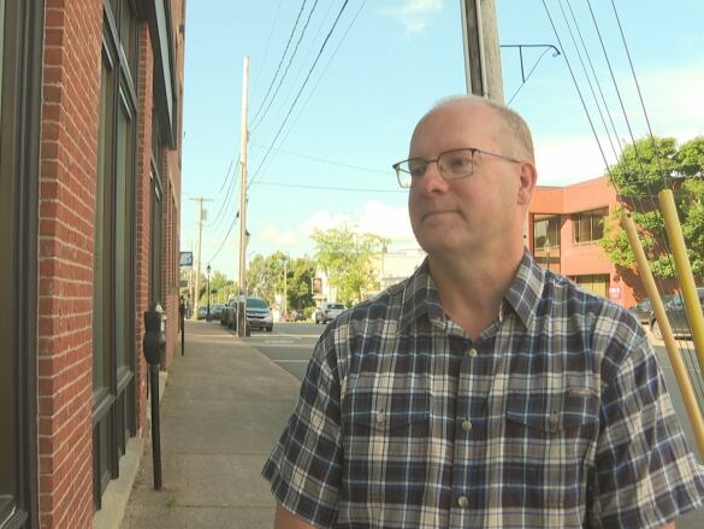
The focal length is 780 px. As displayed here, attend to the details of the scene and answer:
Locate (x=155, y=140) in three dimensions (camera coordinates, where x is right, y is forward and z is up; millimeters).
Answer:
(-2885, 11474, 1822)

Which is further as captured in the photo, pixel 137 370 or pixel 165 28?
pixel 165 28

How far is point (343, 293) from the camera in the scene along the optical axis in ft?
258

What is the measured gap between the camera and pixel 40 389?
10.1ft

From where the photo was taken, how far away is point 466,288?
1.88 metres

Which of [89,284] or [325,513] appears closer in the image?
[325,513]

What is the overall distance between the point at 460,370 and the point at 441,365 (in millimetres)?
46

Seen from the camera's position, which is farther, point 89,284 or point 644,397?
point 89,284

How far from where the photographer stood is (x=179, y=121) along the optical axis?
1858cm

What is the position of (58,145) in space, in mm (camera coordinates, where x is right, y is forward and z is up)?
(-1188, 3148, 482)

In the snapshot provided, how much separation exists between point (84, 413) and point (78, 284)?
0.67 meters

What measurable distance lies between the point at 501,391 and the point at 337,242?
254 feet

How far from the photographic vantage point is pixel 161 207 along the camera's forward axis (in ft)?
42.9

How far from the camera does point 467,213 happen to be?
1803 millimetres

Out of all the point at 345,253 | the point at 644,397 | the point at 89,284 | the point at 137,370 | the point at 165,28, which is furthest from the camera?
the point at 345,253

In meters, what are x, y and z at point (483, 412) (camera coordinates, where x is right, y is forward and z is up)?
(0.28, 1.70, -0.32)

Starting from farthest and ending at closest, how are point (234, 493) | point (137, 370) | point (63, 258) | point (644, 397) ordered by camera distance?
point (137, 370) > point (234, 493) > point (63, 258) > point (644, 397)

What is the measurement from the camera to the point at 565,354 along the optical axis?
1.71 meters

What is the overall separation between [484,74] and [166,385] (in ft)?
26.8

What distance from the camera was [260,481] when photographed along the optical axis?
6.61 meters

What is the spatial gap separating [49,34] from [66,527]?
6.91ft

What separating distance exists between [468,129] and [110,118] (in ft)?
14.3

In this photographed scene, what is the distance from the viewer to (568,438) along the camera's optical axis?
1660 mm
